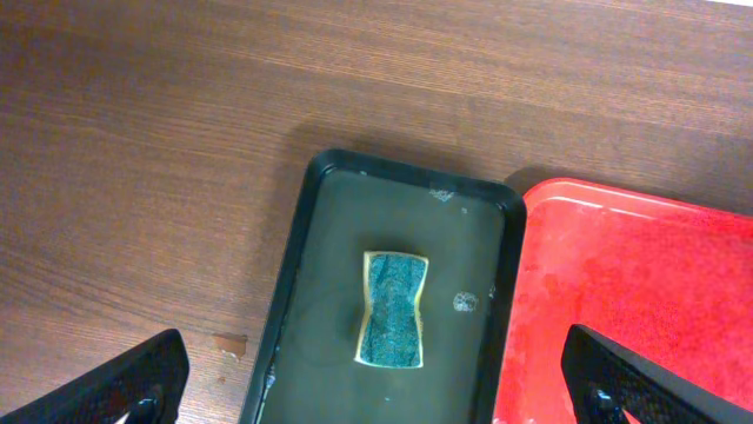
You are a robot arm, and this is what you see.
### Give the up/down error between the gripper's forward axis and the sponge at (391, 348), measured in the wrist camera view. (in centimeters)
down 15.9

### Give me the side offset to the sponge, measured from the fingertips. (in centimeters)
right 1.2

### Depth of the sponge from the viewer (centimeters)? Leave out the unit.
30.5

### Compute the lateral displacement of the red tray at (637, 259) from the center of the fingertips. (in centimeters)
right 23.8

### how far ahead of the gripper tips is the red tray along its axis
(in centimeters) Leave out the unit.
22.2

